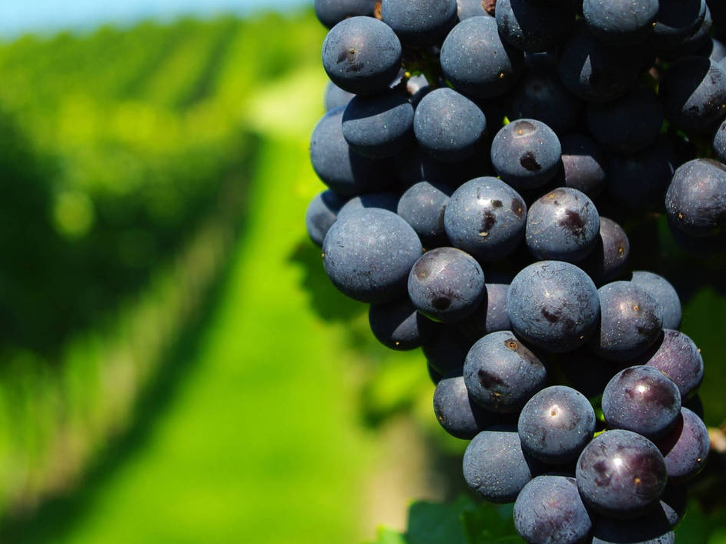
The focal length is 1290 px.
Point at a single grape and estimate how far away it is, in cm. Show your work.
Position in the image: (370, 254)
Edge pixels: (322, 258), (422, 250)
Size in the image = sqrt((422 - 322)^2 + (258 - 250)^2) = 100 px
Actual size ≈ 1.6 cm
Depth = focal length * actual size / size in the image = 1290 * 1.6 / 100 = 20.6 cm
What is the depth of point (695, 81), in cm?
20.7
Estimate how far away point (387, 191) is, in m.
0.226
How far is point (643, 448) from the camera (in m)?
0.195
